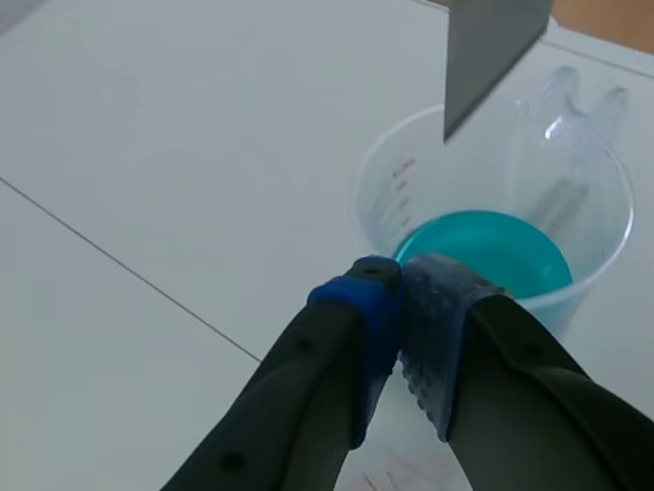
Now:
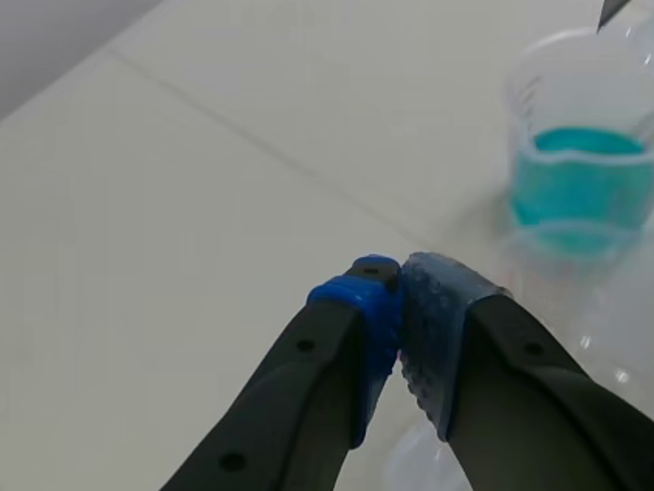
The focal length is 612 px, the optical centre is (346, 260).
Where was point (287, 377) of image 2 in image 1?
on the gripper
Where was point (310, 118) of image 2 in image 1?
[149, 199]
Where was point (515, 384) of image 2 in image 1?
on the gripper
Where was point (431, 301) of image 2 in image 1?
on the gripper
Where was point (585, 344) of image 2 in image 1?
out of view
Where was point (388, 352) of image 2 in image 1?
on the gripper
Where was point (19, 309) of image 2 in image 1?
out of view
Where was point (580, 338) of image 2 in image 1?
out of view
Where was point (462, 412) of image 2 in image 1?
on the gripper
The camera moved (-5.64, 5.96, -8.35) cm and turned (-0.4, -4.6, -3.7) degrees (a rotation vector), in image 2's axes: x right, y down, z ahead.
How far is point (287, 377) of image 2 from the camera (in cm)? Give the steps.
Match in image 1: it moves with the camera, so can't triangulate
Depth ≈ 7.2 cm
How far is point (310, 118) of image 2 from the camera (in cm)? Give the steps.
Match in image 1: (149, 199)
Lens distortion: small
Without the rotation = (149, 199) rotated by (0.4, 4.6, 3.7) degrees = (206, 185)
Parallax in x = 206 - 310 = -104 px
Pixels from centre = 206 - 346 = -140 px
Depth = (focal length · move right - pixels from centre · move ahead) / parallax = (612 · (-5.64) - (-140) · (-8.35)) / (-104) = (-3451.68 - 1169) / (-104) = -4620.68 / (-104) = 44.4 cm
